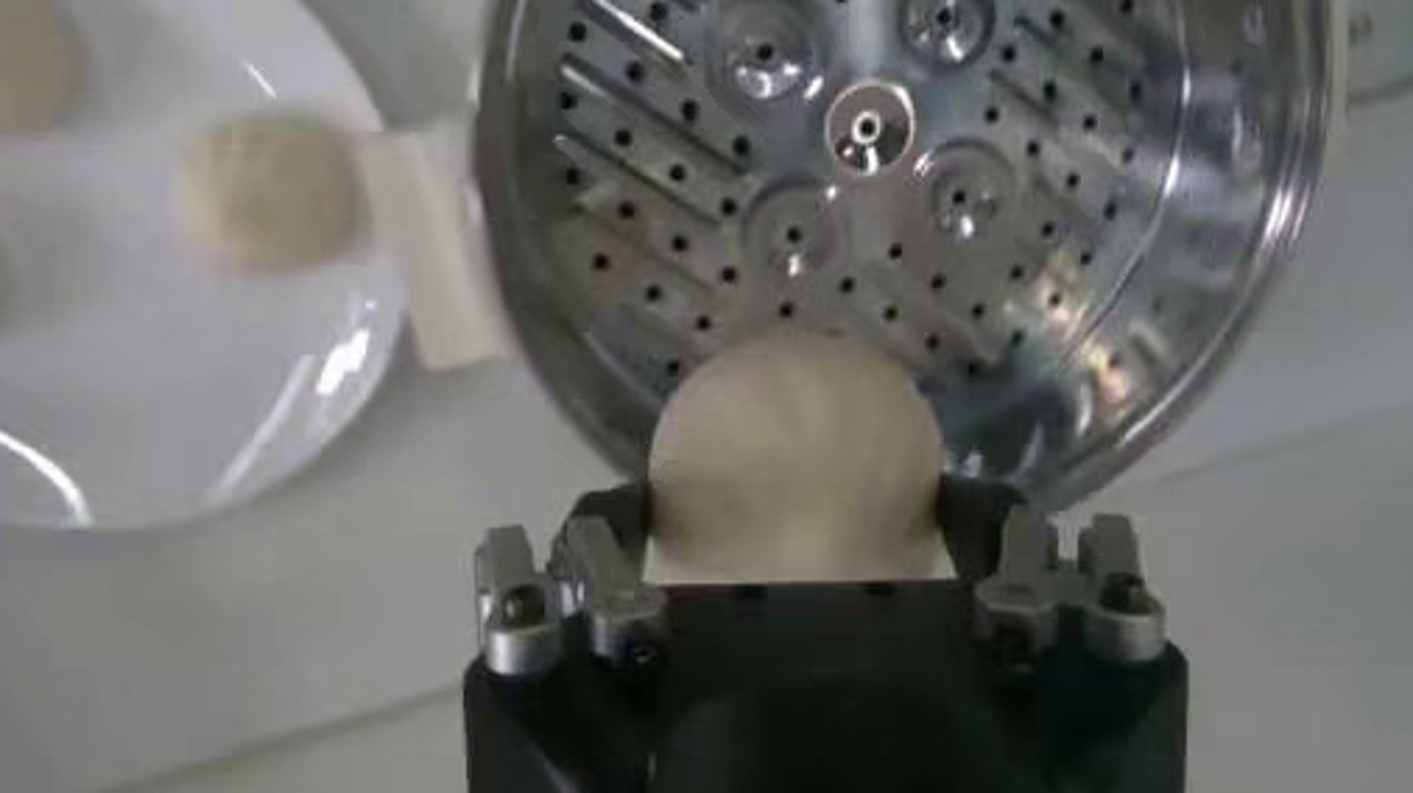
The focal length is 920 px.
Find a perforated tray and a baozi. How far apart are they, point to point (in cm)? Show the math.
Perforated tray: pixel (894, 110), depth ≈ 36.6 cm
Baozi: pixel (794, 453), depth ≈ 22.2 cm
Difference in the image plane ≈ 12.1 cm
Depth difference = 36.6 - 22.2 = 14.4 cm
Total distance = √(difference in the image plane² + depth difference²) = √(12.1² + 14.4²) = 18.8 cm
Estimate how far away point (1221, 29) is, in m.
0.347
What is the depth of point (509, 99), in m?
0.318
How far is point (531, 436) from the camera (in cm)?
54.0
